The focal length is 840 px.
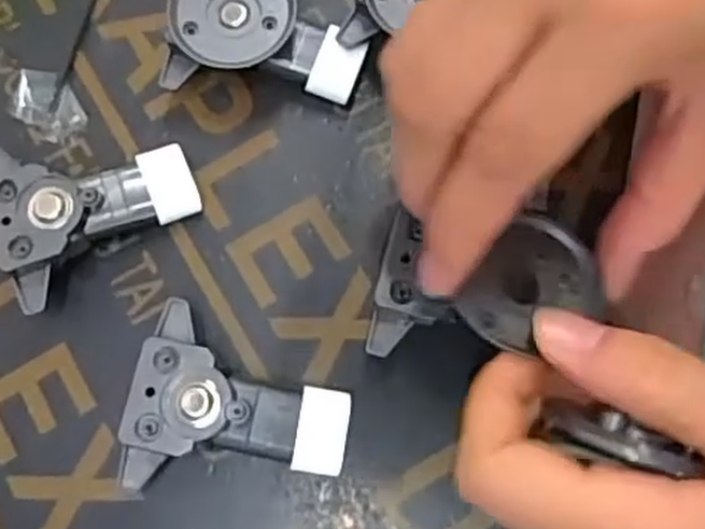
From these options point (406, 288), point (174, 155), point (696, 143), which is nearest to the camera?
point (696, 143)

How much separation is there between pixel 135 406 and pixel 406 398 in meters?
0.095

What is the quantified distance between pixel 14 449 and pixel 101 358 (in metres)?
0.040

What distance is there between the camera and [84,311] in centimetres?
28.7

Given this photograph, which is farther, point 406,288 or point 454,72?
point 406,288

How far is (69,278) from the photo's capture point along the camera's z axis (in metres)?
0.289

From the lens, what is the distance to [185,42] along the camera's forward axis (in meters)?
0.279

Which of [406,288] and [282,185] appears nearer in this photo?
[406,288]

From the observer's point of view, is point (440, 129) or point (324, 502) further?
point (324, 502)

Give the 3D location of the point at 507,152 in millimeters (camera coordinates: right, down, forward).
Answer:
(36, -26, 192)

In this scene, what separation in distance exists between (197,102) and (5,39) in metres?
0.079

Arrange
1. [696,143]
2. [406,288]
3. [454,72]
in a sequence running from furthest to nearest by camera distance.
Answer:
[406,288]
[696,143]
[454,72]

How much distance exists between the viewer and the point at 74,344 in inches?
11.18

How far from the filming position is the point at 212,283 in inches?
11.28

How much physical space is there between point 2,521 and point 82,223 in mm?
98

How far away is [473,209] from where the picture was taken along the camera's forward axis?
20.3 centimetres

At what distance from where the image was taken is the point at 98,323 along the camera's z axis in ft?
0.936

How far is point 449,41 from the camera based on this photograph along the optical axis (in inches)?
7.58

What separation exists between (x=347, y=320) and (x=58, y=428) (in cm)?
10.1

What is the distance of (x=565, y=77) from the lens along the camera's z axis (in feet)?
0.597

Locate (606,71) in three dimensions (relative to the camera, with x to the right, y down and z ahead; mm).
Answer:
(55, -42, 181)

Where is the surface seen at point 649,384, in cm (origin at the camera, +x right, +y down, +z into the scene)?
(7.0, 2.8, 20.1)
